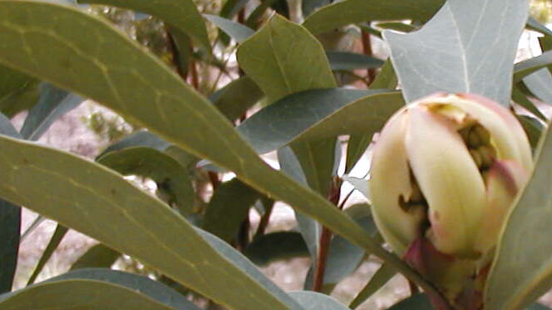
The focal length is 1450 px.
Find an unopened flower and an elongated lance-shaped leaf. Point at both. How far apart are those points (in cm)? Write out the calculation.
Unopened flower: at (448, 182), depth ≈ 34.8 cm
Elongated lance-shaped leaf: at (70, 70), depth ≈ 31.6 cm
Offset in the image plane ≈ 8.8 cm
Depth offset = 34.8 − 31.6 = 3.2 cm
Distance = √(offset in the image plane² + depth offset²) = √(8.8² + 3.2²) = 9.4 cm
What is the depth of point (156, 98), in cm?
32.2
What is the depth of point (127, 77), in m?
0.318
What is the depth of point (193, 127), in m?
0.326
